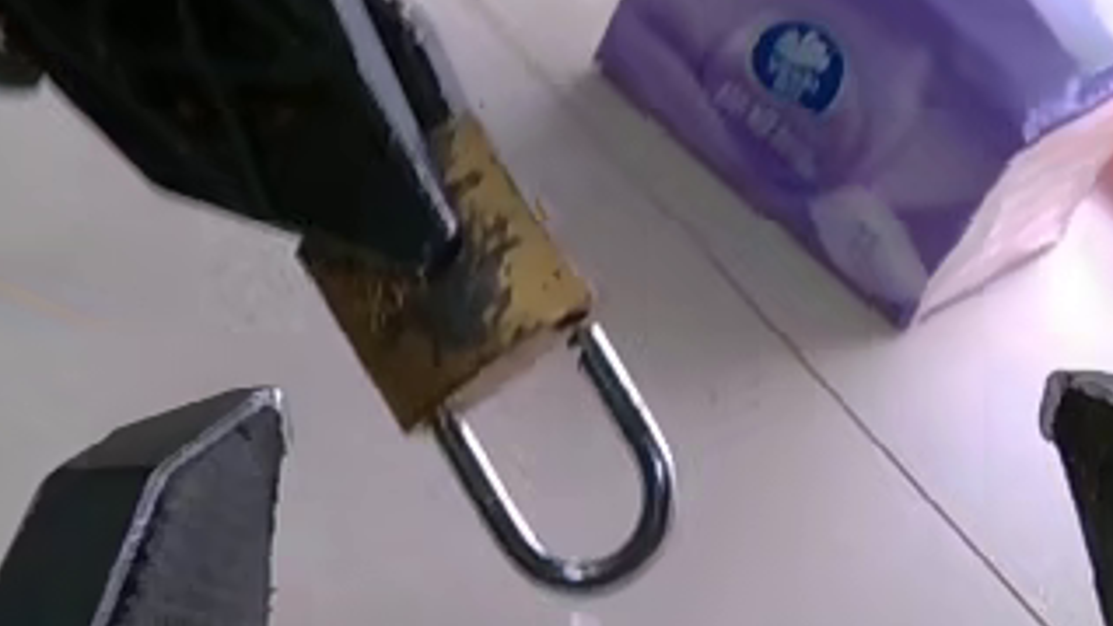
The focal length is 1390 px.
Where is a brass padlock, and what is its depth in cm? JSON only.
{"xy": [439, 337], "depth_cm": 14.7}
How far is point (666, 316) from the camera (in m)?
0.330
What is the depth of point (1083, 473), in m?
0.102
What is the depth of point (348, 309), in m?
0.153
